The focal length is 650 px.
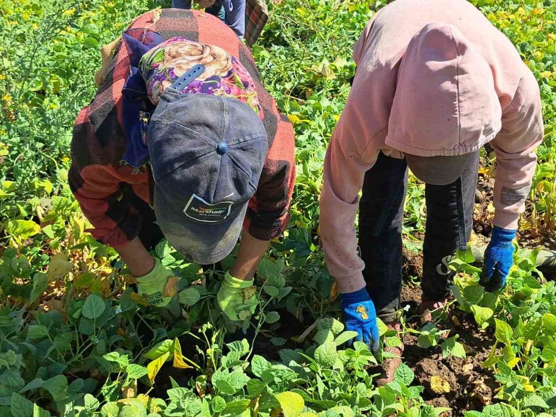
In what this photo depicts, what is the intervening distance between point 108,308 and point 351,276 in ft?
2.40

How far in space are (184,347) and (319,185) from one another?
0.87m

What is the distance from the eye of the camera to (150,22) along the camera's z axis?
5.94ft

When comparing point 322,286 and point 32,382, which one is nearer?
point 32,382

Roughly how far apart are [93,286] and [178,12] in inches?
36.1

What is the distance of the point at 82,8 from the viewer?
3416 millimetres

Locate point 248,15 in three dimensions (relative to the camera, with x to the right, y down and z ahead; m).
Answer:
(-0.18, -1.16, 3.89)

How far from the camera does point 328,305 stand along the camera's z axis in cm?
222

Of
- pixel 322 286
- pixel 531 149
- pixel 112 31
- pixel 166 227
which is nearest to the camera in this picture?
pixel 166 227

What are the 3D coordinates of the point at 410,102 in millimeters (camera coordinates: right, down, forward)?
(294, -234, 1424)

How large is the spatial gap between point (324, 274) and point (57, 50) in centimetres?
225

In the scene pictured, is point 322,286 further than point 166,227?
Yes

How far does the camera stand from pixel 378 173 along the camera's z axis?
6.33 ft

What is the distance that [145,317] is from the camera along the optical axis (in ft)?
6.91

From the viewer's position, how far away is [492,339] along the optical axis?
2.17 m

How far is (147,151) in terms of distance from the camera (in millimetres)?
1424

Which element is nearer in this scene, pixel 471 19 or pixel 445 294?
pixel 471 19

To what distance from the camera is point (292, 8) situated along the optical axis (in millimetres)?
4640

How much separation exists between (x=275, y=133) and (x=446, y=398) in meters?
1.04

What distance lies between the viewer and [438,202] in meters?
2.01

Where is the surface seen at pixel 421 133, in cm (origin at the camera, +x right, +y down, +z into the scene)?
(32, -17, 144)

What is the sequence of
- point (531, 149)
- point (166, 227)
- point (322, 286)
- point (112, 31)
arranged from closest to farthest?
point (166, 227), point (531, 149), point (322, 286), point (112, 31)

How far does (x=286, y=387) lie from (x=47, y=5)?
2.93 metres
